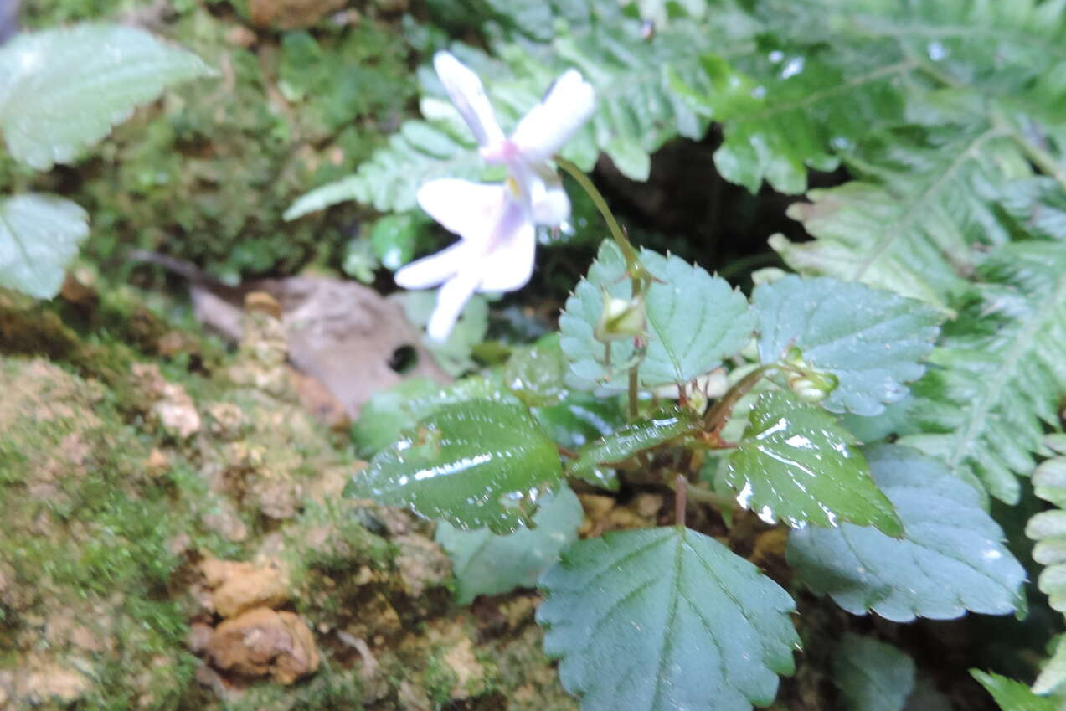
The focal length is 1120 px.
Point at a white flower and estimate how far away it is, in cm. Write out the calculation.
Pixel: (491, 205)
Endpoints: (440, 338), (573, 68)
Size in pixels = √((573 - 440)² + (338 - 68)²) = 301 px
Real size ≈ 4.5 cm
Depth = focal length × real size / size in pixels = 1120 × 4.5 / 301 = 16.7 cm
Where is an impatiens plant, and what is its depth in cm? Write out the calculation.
Pixel: (684, 445)
Endpoints: (424, 205), (952, 616)
Size in pixels = √((952 - 424)² + (616 - 205)²) = 669 px
Real size ≈ 10.4 cm
Depth = focal length × real size / size in pixels = 1120 × 10.4 / 669 = 17.4 cm
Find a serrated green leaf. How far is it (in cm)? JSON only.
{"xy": [662, 651], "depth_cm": 16.0}
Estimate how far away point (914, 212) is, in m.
0.215
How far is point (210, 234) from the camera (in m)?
0.265
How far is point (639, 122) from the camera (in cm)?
23.7
